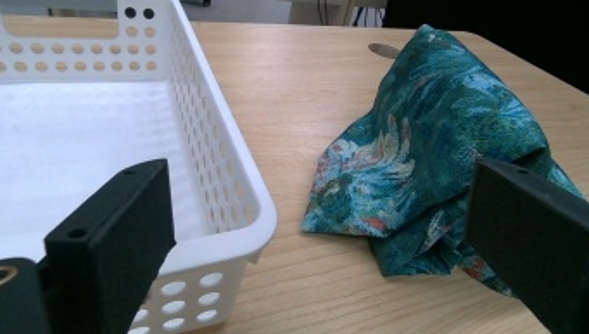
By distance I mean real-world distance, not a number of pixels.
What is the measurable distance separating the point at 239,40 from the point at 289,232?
11.33 inches

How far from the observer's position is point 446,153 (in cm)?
18.3

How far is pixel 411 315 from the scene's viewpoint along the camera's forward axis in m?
0.200

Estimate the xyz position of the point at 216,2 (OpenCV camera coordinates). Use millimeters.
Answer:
(-461, -972, 2159)

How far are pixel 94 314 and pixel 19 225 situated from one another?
16.6cm

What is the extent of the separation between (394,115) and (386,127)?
1.1 cm

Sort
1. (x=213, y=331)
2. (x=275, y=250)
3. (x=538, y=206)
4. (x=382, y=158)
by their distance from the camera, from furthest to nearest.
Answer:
(x=382, y=158) > (x=275, y=250) > (x=213, y=331) > (x=538, y=206)

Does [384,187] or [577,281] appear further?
[384,187]

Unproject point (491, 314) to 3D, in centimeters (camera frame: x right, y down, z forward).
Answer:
(10.8, 8.0, 21.1)

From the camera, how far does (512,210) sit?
0.084m

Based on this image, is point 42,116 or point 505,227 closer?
point 505,227

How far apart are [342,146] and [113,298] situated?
0.211 metres

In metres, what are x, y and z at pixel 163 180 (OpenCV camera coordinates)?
(-0.032, 0.003, 0.089)

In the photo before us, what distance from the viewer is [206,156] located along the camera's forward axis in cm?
20.5

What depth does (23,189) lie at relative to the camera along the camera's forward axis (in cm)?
20.7

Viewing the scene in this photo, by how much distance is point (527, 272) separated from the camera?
3.15 inches

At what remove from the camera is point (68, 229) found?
0.208 feet

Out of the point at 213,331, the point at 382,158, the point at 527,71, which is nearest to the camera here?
the point at 213,331

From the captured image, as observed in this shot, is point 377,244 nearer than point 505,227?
No

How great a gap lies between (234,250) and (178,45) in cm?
20.4

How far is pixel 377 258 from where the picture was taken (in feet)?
0.738

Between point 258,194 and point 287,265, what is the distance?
85 millimetres

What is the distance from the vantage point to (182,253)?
0.112m
